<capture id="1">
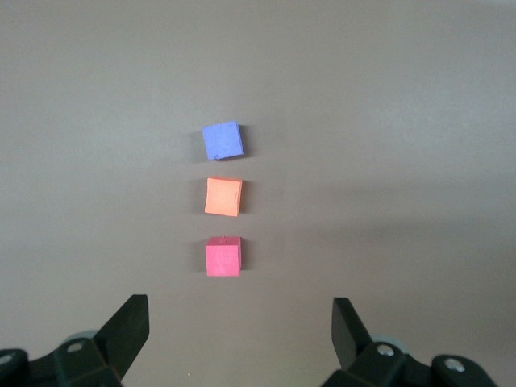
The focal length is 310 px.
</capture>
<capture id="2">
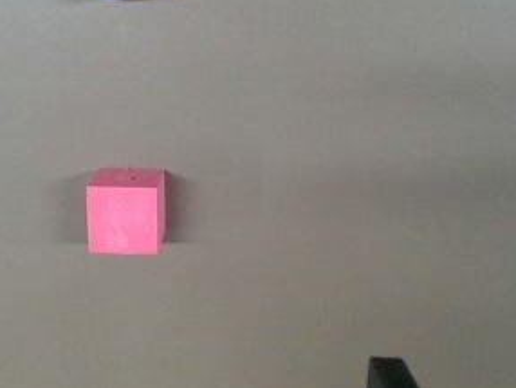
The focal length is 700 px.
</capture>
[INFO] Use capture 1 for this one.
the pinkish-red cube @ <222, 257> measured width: 6.5 cm
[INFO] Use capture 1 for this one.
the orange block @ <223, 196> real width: 6.1 cm
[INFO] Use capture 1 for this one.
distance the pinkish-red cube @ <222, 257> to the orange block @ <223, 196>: 11.3 cm
